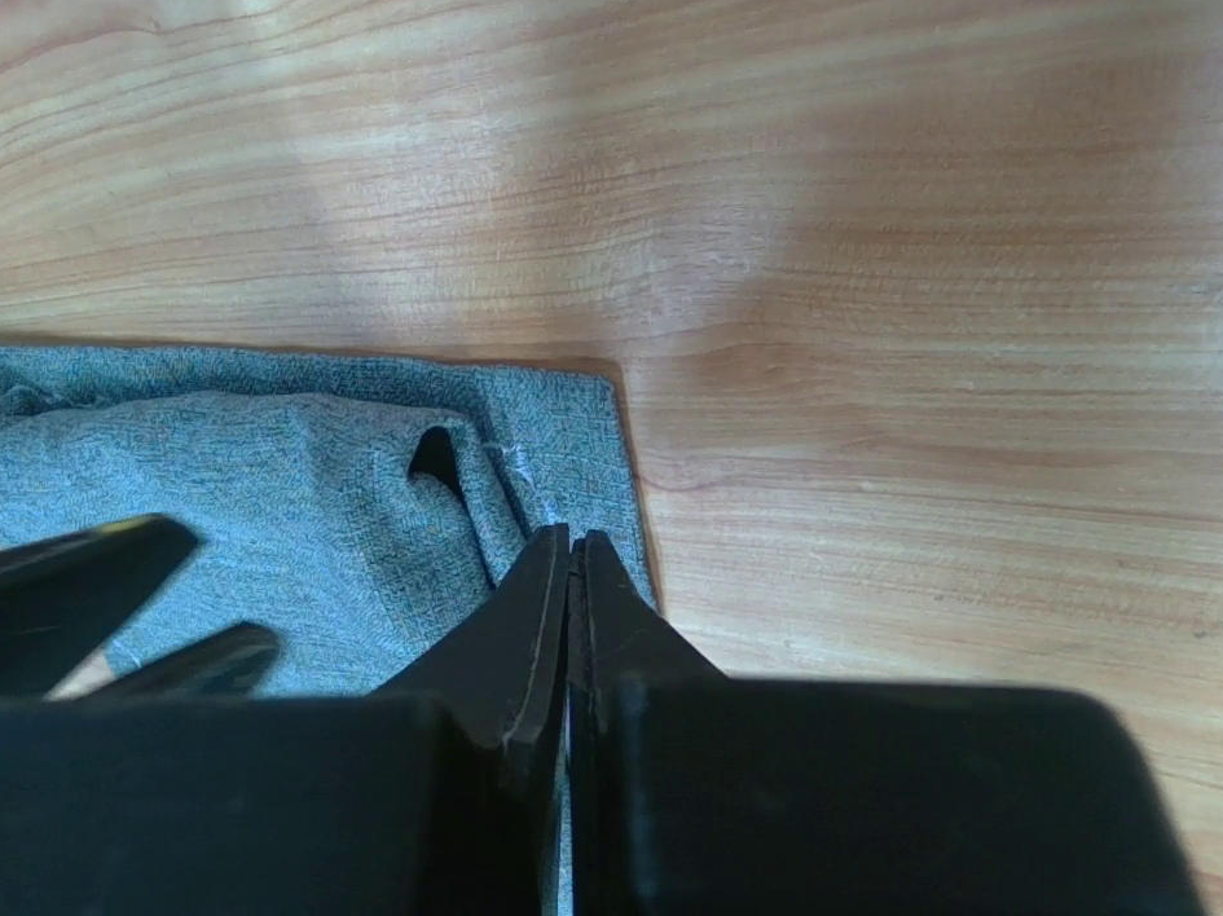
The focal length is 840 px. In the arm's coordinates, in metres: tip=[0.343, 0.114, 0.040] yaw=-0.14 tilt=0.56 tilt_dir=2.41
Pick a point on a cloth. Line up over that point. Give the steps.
Cloth: pixel (363, 474)
Where the gripper would land: (620, 473)
Offset right in the picture ≈ -0.052 m
Offset up in the picture ≈ -0.005 m
Picture right, in the arm's axes = (cos(yaw), sin(yaw)) = (cos(-0.14), sin(-0.14)) = (0.990, -0.140)
Picture up, in the arm's axes = (-sin(yaw), cos(yaw)) = (0.140, 0.990)
Move = offset right × picture right + offset up × picture up = -0.052 × (0.990, -0.140) + (-0.005) × (0.140, 0.990) = (-0.052, 0.002) m
New position = tip + move = (0.343, 0.114) + (-0.052, 0.002) = (0.291, 0.116) m
Length of the move = √((-0.052)² + 0.002²) = 0.052 m
Lined up before moving (within 0.02 m)? 0.052 ≥ 0.02, so no
